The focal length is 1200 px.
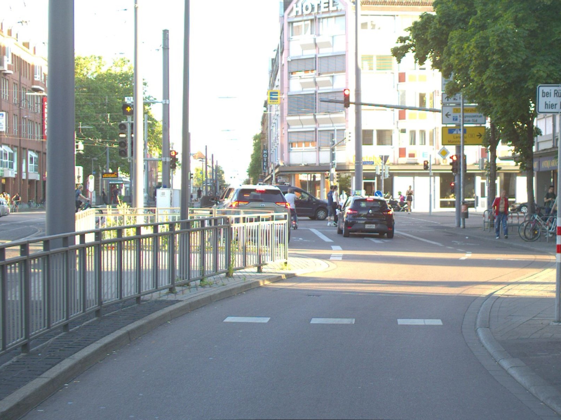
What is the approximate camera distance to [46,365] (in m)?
9.81

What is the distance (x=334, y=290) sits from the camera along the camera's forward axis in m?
18.1

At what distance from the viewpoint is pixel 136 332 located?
12.2m

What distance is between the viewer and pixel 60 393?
8859 millimetres

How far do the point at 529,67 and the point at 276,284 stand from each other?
1572cm

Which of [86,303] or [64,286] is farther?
[86,303]

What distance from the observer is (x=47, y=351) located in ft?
34.7

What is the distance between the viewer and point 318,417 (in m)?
8.31

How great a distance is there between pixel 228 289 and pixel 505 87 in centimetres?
1753

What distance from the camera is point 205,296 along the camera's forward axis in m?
16.0

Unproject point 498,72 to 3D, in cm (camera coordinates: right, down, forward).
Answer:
(614, -386, 3376)

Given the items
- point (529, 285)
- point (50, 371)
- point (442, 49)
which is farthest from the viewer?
point (442, 49)

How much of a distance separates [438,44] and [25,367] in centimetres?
3423

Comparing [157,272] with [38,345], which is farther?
[157,272]

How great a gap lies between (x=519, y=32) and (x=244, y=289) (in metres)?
16.3

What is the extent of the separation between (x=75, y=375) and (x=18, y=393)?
0.98 m

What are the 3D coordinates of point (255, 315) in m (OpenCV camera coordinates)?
(-0.31, 1.29, 14.81)

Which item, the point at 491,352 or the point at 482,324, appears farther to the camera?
the point at 482,324

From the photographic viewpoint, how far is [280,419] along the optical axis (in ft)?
27.4

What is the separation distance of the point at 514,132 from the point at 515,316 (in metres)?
27.3

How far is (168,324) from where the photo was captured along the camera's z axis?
1322cm

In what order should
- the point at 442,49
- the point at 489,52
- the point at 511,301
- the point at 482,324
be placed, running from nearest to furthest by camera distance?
the point at 482,324 < the point at 511,301 < the point at 489,52 < the point at 442,49

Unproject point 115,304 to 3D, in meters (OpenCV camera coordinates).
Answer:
(-1.81, 1.04, 13.23)
